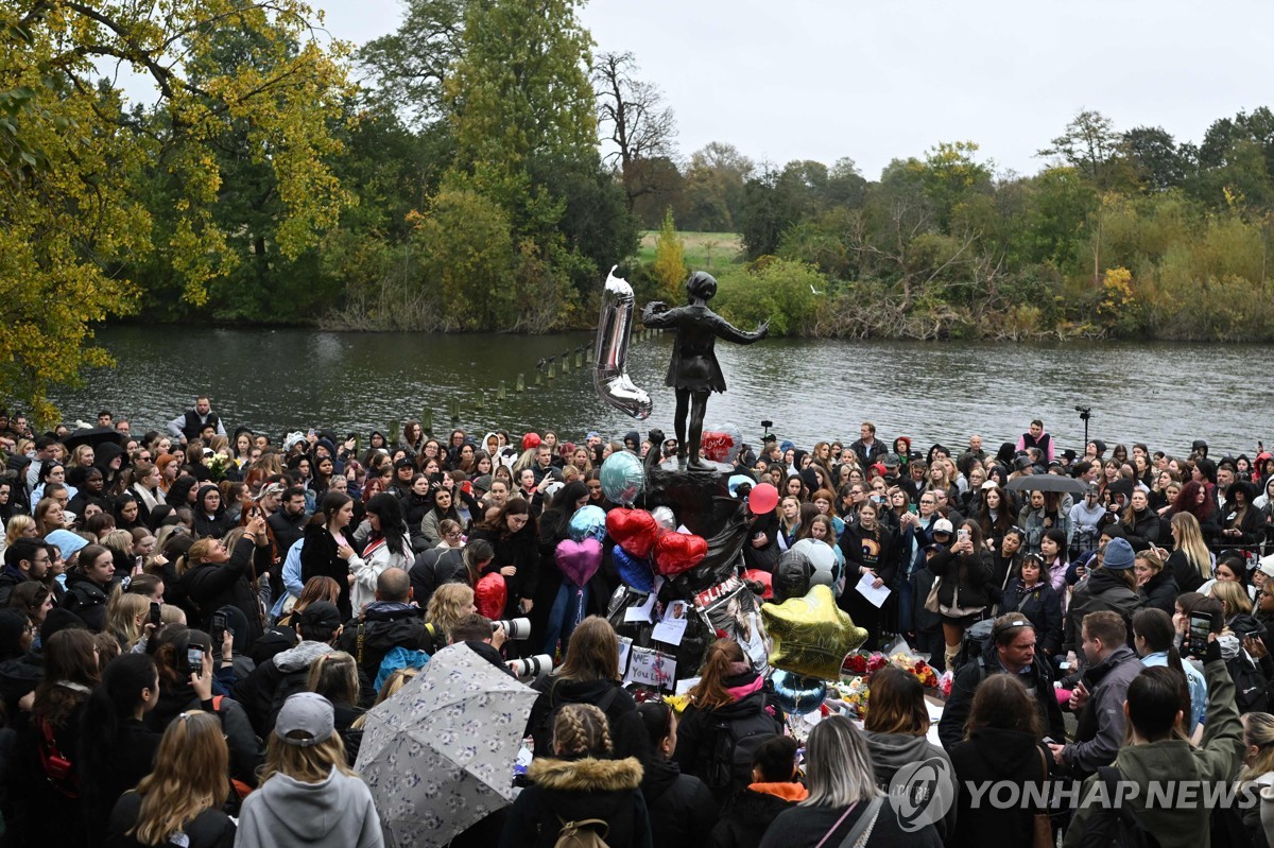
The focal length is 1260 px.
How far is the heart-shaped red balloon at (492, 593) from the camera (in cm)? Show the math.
Endpoints: (491, 572), (491, 620)
True span ≈ 31.3 cm
Span in the image = 620 − 572 = 48 px
Distance from the camera = focal length × true span ÷ span in the image = 1260 × 31.3 ÷ 48 = 821.6 cm
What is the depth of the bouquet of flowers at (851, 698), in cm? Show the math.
Endpoints: (856, 676), (856, 720)
True span ≈ 30.4 cm
Span in the image = 720 − 676 = 44 px
Distance from the camera = focal length × true span ÷ span in the image = 1260 × 30.4 ÷ 44 = 870.5 cm
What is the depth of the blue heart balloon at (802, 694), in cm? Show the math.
Endpoints: (772, 689), (827, 689)
True span ≈ 34.5 cm
Span in the image = 827 − 772 = 55 px
Distance from the camera = focal length × true span ÷ span in the image = 1260 × 34.5 ÷ 55 = 790.4 cm
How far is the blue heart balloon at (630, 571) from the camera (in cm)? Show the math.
Endpoints: (614, 545), (653, 591)
True span ≈ 40.6 cm
Span in the image = √((653 − 614)² + (591 − 545)²) = 60 px
Distance from the camera = focal length × true span ÷ span in the image = 1260 × 40.6 ÷ 60 = 852.6 cm
